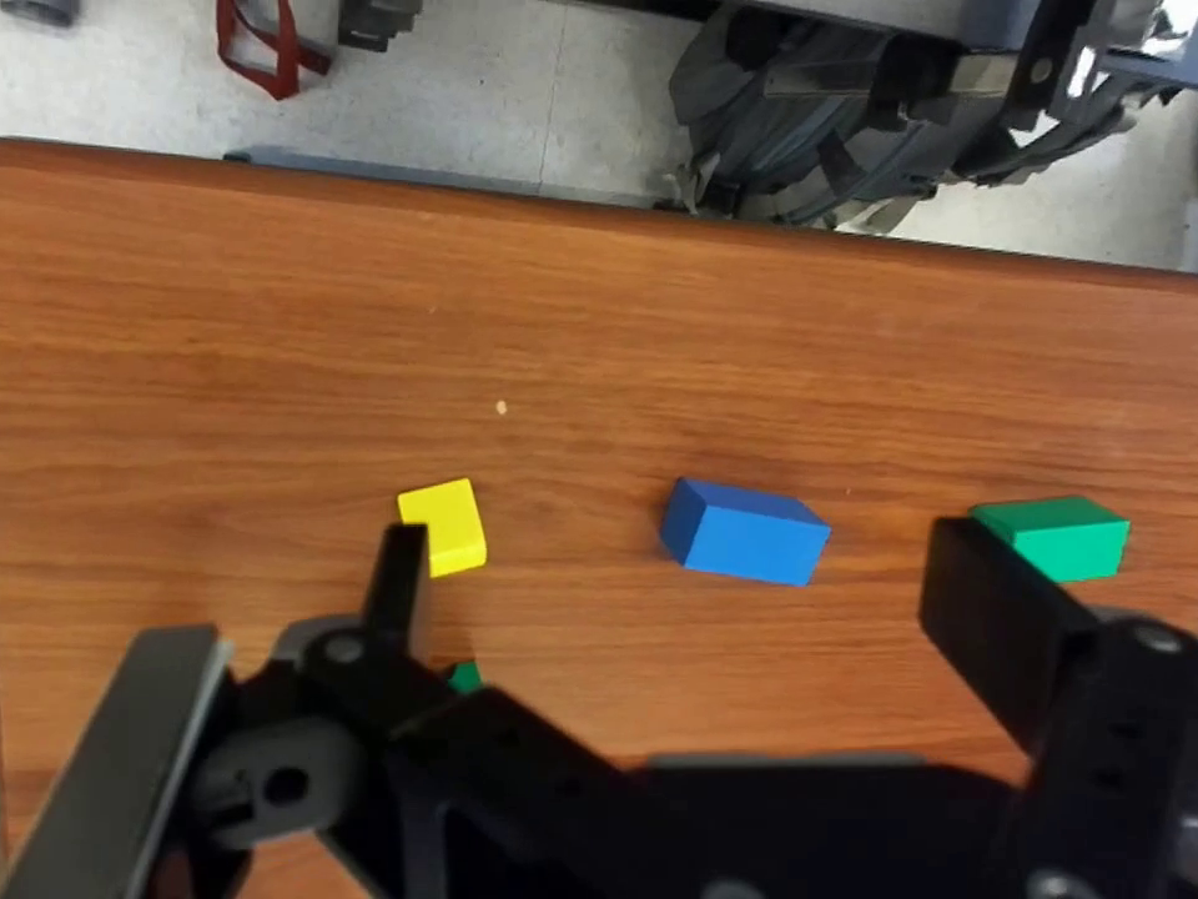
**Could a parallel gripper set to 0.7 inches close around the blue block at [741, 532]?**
no

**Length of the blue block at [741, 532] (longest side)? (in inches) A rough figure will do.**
~3 inches

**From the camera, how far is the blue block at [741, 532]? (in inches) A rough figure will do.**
~15 inches

